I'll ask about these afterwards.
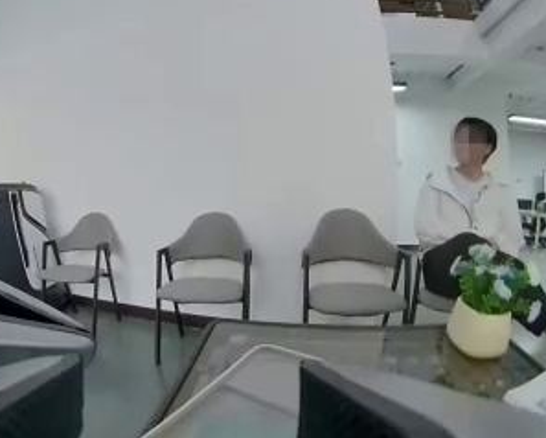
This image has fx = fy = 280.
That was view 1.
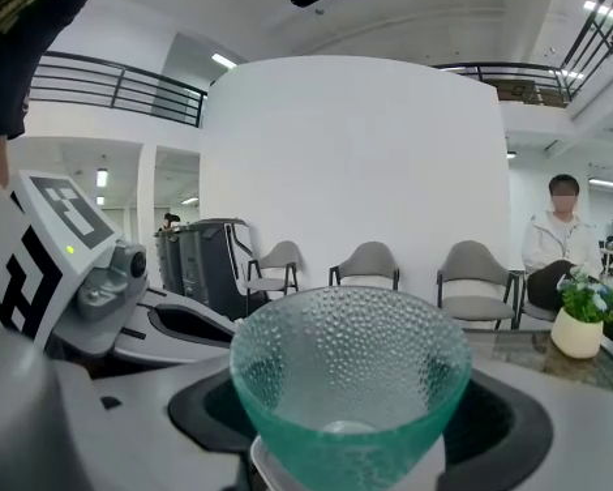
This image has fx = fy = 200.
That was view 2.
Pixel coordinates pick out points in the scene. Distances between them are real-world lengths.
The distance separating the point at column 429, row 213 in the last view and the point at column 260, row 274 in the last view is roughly 1.73 m.
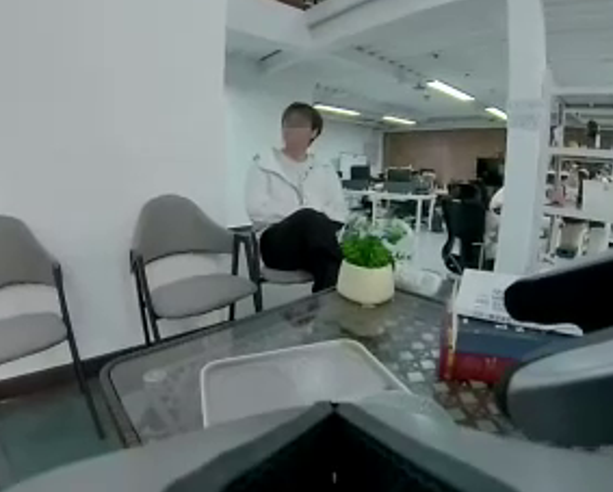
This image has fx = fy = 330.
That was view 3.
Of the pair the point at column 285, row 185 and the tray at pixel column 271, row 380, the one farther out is the point at column 285, row 185.
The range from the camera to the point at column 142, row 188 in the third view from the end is 1.70 m.
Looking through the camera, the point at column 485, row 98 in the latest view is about 4.66 m away.
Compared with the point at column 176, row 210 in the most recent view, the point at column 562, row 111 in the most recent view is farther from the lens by 0.57 m.
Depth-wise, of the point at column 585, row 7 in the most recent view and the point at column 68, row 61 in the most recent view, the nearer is the point at column 68, row 61 in the most recent view.
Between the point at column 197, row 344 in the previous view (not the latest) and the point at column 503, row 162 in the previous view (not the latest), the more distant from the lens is the point at column 503, row 162 in the previous view (not the latest).
